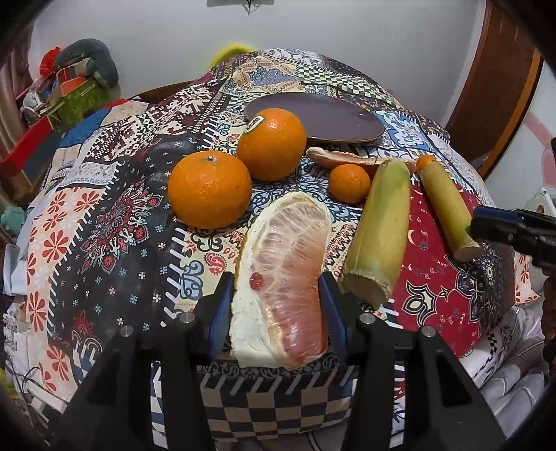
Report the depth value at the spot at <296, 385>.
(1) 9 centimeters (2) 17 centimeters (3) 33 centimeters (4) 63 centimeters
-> 1
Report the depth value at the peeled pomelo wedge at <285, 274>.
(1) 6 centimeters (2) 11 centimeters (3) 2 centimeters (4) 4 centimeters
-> 2
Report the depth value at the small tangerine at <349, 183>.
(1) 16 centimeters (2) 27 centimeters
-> 1
